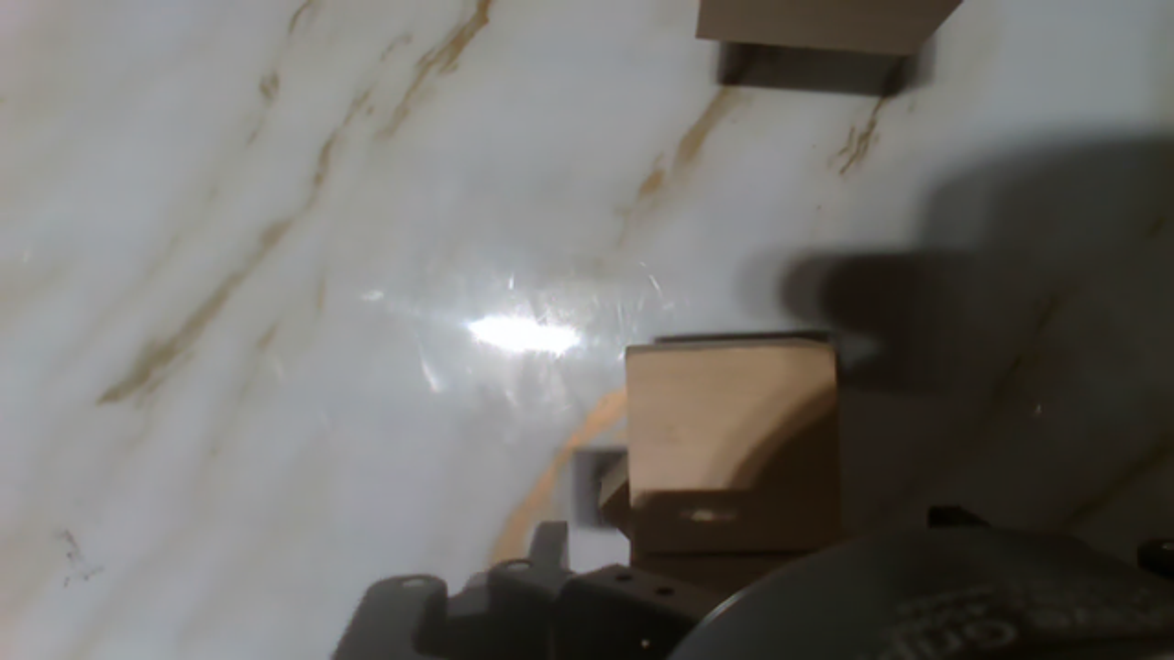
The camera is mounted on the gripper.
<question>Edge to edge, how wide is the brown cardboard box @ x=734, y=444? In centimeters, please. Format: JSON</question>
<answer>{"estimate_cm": 4.9}</answer>
